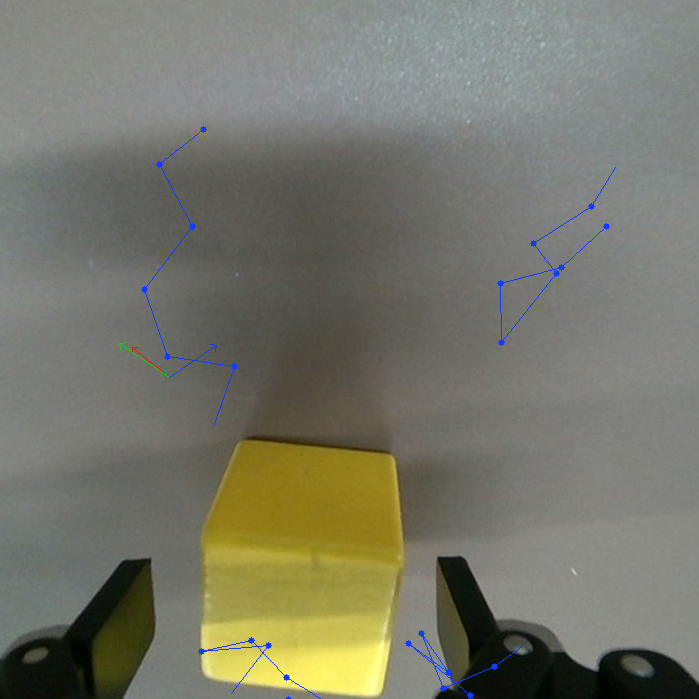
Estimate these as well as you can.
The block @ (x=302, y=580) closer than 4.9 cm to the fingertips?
Yes
